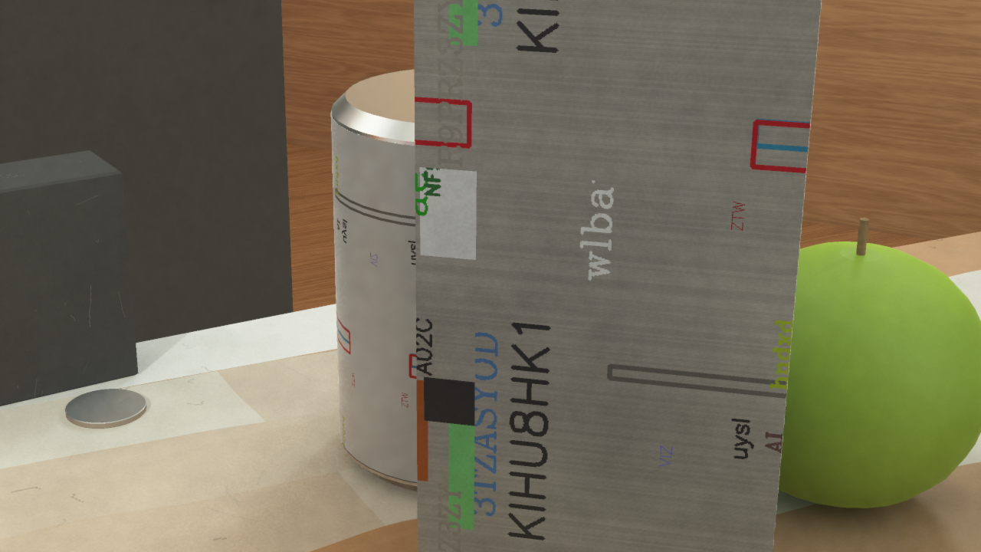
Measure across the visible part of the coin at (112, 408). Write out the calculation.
Actual span ≈ 2.5 cm
Edges: (65, 408), (146, 408)
Span in the image = 146 − 65 = 81 px
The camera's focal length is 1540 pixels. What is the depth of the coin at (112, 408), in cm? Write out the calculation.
Distance = focal length × actual span ÷ span in the image = 1540 × 2.5 ÷ 81 = 47.5 cm
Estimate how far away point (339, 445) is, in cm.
47.2
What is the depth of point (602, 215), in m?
0.351
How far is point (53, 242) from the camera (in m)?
0.487
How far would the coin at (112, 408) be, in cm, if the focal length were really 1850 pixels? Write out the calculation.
Distance = focal length × actual span ÷ span in the image = 1850 × 2.5 ÷ 81 = 57.1 cm
